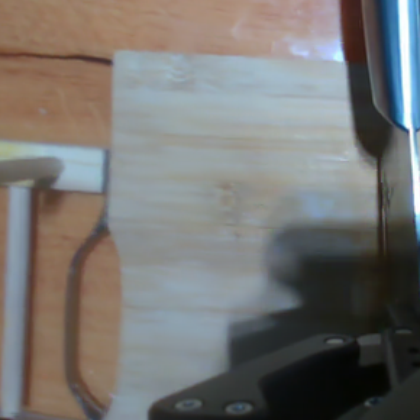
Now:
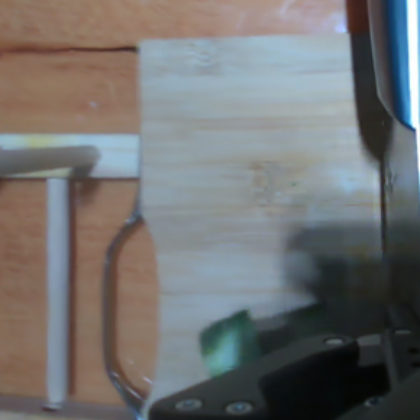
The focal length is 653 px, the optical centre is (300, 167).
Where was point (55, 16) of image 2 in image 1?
[9, 21]
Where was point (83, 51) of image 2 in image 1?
[36, 58]
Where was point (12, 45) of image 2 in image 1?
out of view
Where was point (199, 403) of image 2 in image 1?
on the gripper
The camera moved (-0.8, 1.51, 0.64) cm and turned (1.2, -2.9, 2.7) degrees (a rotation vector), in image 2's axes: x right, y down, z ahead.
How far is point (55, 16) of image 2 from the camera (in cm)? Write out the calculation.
Same point in image 1: (9, 21)
Lens distortion: small
Corrected for the turn = (9, 21) rotated by (-1.2, 2.9, -2.7) degrees = (43, 51)
Parallax in y = 51 - 16 = 35 px
Pixels from centre = 51 - 167 = -116 px
Depth = (focal length * move down - pixels from centre * move ahead) / parallax = (653 * 1.51 - (-116) * 0.64) / 35 = (986.03 - (-74.24)) / 35 = 1060.27 / 35 = 30.3 cm
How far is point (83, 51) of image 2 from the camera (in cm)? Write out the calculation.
Same point in image 1: (36, 58)
Lens distortion: small
Corrected for the turn = (36, 58) rotated by (-1.2, 2.9, -2.7) degrees = (70, 85)
Parallax in y = 85 - 51 = 34 px
Pixels from centre = 85 - 167 = -82 px
Depth = (focal length * move down - pixels from centre * move ahead) / parallax = (653 * 1.51 - (-82) * 0.64) / 34 = (986.03 - (-52.48)) / 34 = 1038.51 / 34 = 30.5 cm
